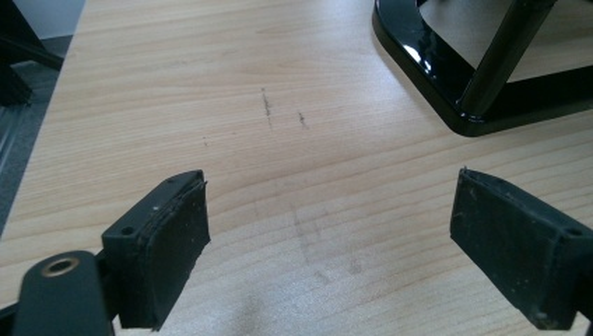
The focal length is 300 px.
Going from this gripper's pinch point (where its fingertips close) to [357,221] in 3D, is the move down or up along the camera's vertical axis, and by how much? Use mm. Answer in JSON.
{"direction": "down", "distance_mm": 21}

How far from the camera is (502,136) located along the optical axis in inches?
7.34

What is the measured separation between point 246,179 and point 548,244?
0.13 m

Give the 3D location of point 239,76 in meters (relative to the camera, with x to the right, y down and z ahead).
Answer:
(-0.041, -0.068, 0.227)

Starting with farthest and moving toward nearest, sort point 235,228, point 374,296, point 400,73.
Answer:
point 400,73, point 235,228, point 374,296

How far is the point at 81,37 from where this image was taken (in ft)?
0.87

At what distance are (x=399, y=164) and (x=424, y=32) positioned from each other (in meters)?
0.13

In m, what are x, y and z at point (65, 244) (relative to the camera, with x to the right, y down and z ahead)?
(-0.112, 0.037, 0.146)

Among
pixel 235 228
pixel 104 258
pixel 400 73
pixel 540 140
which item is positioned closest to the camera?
pixel 104 258

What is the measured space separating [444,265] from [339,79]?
0.14 m

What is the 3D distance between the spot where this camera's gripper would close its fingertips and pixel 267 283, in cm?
5.5

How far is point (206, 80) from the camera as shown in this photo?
0.22 meters

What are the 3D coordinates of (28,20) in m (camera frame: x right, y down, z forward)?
(-1.034, -0.571, 1.169)

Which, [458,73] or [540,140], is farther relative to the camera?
[458,73]

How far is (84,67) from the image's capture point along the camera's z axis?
0.24m

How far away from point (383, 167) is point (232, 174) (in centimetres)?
8.6

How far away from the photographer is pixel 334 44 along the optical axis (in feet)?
0.83

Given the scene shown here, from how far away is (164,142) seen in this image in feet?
0.61

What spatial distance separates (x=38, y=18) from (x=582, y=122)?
1648 millimetres

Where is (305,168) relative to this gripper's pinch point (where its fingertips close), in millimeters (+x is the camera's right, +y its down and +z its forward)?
(-5, -6, 60)

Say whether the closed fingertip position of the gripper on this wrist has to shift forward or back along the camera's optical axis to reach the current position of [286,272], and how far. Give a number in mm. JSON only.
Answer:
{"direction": "forward", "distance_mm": 24}

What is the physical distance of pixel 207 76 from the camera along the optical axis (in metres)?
0.23

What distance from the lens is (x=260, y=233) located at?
149mm

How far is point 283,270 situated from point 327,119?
0.10 metres

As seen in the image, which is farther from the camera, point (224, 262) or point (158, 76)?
point (158, 76)

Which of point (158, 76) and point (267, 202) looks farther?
point (158, 76)

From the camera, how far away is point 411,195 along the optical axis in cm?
16.1
